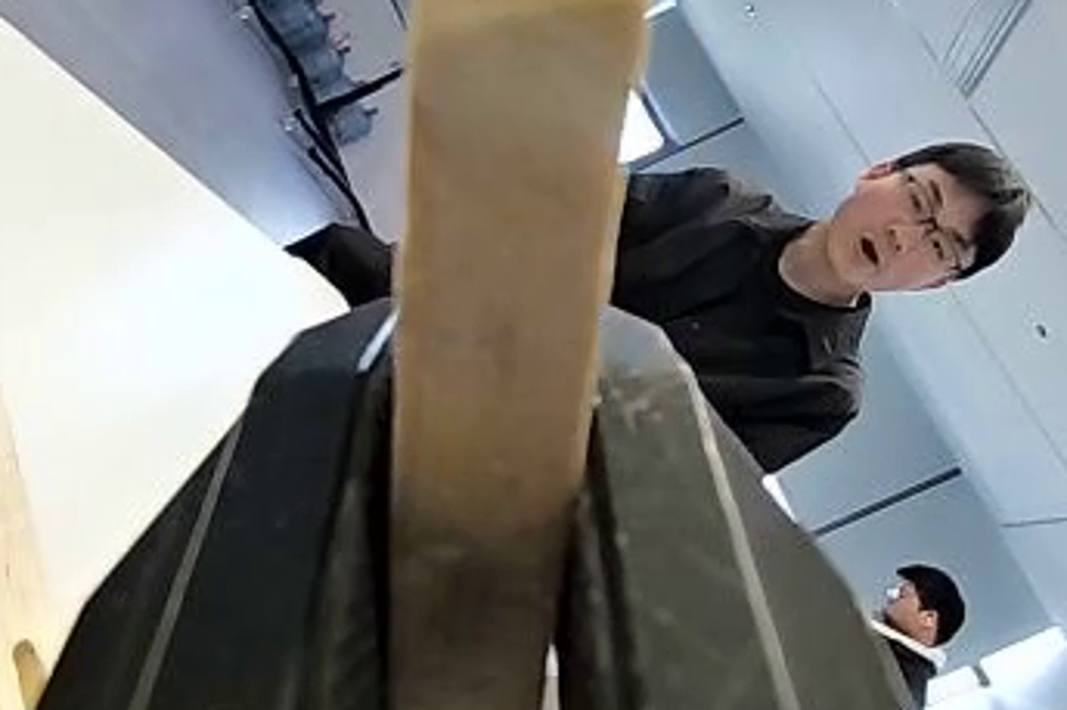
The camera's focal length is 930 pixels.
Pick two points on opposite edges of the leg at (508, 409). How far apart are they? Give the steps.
Physical size ≈ 1.4 cm
Opposite edges: (396, 395), (590, 420)
Size in the image = √((590 - 396)² + (420 - 395)²) = 196 px
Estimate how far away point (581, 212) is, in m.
0.061
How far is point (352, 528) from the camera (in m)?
0.064
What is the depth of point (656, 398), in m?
0.074
